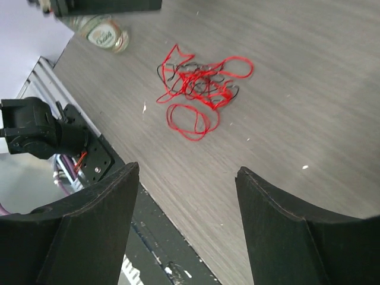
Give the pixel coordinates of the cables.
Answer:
[199, 89]

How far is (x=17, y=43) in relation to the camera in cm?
56.5

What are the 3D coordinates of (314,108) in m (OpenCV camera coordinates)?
(0.155, -0.042, 0.290)

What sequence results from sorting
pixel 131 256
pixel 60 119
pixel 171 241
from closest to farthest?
1. pixel 171 241
2. pixel 131 256
3. pixel 60 119

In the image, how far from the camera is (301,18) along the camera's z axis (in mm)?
313

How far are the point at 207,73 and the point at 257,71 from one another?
0.247ft

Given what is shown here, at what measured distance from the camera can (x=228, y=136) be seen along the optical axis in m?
0.336

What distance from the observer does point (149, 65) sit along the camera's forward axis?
428 mm

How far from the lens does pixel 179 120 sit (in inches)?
14.95

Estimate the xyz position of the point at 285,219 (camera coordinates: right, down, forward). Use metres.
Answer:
(0.030, 0.025, 0.074)

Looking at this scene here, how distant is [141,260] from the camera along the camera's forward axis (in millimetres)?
372

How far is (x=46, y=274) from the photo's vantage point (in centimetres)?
6.1

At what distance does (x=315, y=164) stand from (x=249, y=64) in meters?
0.165

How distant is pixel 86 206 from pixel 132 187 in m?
0.055

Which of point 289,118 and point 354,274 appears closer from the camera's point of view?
point 354,274

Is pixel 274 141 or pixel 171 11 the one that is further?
pixel 171 11

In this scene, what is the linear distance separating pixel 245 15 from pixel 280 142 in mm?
204

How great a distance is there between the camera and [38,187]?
534 millimetres

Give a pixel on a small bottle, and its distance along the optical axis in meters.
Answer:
[107, 32], 0.414 meters
